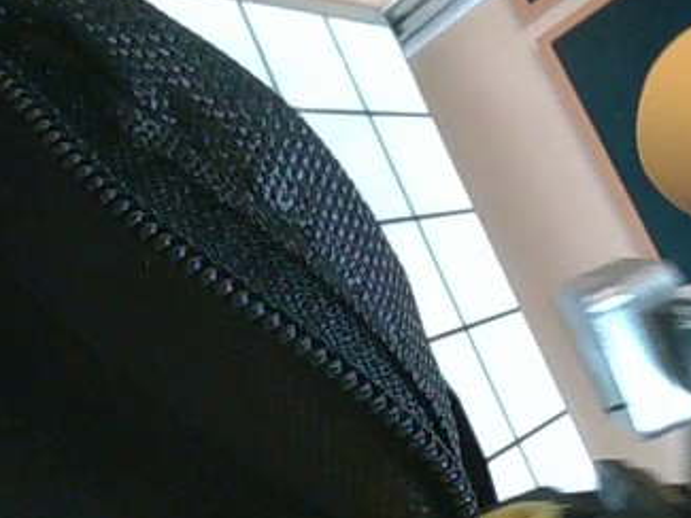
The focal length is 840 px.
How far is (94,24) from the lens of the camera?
8.5cm

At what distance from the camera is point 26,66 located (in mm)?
86

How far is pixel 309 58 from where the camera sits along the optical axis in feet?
2.286

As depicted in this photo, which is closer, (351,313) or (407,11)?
(351,313)

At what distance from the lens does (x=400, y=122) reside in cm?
75.2

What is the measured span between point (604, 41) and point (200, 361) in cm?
73.8

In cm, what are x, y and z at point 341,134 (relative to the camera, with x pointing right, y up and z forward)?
(-0.2, 10.0, 68.1)

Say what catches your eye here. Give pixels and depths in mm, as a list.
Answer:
- bag [39,327]: 114 mm

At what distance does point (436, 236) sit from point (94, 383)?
1.998 ft

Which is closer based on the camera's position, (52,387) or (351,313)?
(351,313)

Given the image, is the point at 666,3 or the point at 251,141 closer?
the point at 251,141

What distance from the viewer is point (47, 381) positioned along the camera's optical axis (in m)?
0.118

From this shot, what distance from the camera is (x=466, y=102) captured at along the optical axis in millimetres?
850

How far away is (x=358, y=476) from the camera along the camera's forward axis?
8.6 centimetres

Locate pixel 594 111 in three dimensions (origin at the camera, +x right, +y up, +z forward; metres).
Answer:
(0.233, 0.138, 0.766)

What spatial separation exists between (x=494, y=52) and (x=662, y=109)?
0.182 meters

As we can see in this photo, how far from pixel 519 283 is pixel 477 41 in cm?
25.2

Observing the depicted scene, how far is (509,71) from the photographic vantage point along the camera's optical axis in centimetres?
81.8
